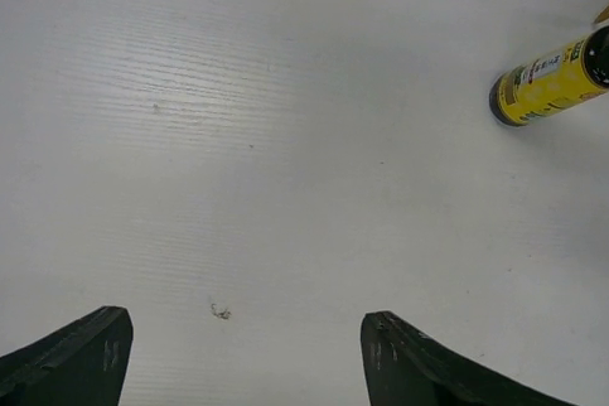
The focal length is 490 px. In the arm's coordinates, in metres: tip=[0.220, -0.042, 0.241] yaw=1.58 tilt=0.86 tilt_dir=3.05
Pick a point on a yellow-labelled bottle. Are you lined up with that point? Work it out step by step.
Yellow-labelled bottle: at (551, 78)
Spot straight below the gripper: (221, 277)
Gap right in the image ~ 0.211 m
Gap up in the image ~ 0.134 m
Image right, in the arm's axes = (cos(yaw), sin(yaw)) = (cos(1.58), sin(1.58)) = (-0.009, 1.000)
Image up, in the arm's axes = (-sin(yaw), cos(yaw)) = (-1.000, -0.009)
Move = gap right * image right + gap up * image up = 0.211 * (-0.009, 1.000) + 0.134 * (-1.000, -0.009) = (-0.136, 0.210) m
Target = tip + move = (0.220, -0.042) + (-0.136, 0.210) = (0.084, 0.168) m
Length of the move = sqrt((-0.136)**2 + 0.210**2) = 0.250 m
Lined up (within 0.02 m)? 0.250 >= 0.02, so no
